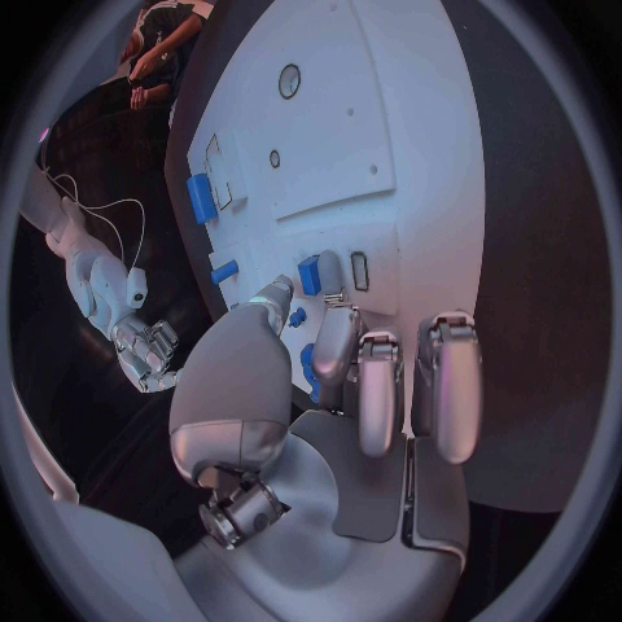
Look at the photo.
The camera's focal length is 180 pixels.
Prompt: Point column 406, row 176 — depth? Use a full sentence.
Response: The camera is separated from point column 406, row 176 by 79 mm.

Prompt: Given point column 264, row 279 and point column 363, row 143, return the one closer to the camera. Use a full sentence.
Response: Between point column 264, row 279 and point column 363, row 143, the one that comes first in depth is point column 363, row 143.

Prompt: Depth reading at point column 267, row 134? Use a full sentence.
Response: Point column 267, row 134 is at a depth of 113 mm.

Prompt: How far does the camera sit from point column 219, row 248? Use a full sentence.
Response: The range from the camera to point column 219, row 248 is 276 mm.

